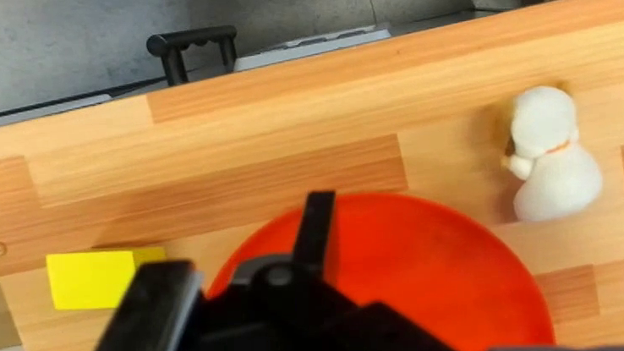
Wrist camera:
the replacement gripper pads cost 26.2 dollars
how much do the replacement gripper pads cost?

they cost 26.2 dollars.

which is nearer, pixel [40, 1] or pixel [500, 25]

It looks like pixel [500, 25] is nearer.

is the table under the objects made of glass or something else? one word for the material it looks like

wood

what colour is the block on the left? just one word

yellow

distance from camera to the white doll at [557, 183] (cm)?

Depth: 26.9cm.

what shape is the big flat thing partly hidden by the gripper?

it looks round, like a plate or disc.

